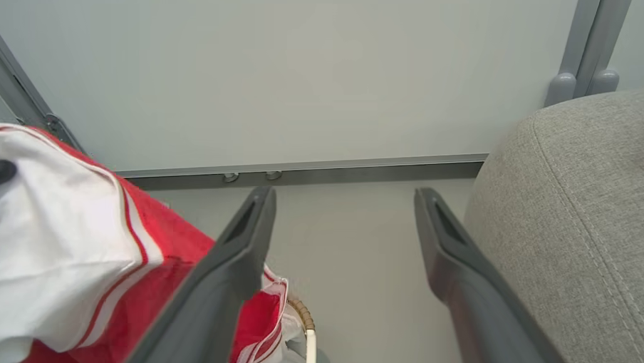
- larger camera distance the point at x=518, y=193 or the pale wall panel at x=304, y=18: the pale wall panel at x=304, y=18
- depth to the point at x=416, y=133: 65.0cm
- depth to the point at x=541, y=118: 32.1cm
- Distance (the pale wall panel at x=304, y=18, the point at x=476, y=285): 53.6cm
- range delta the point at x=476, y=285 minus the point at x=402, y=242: -55.7cm
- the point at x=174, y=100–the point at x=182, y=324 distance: 67.0cm
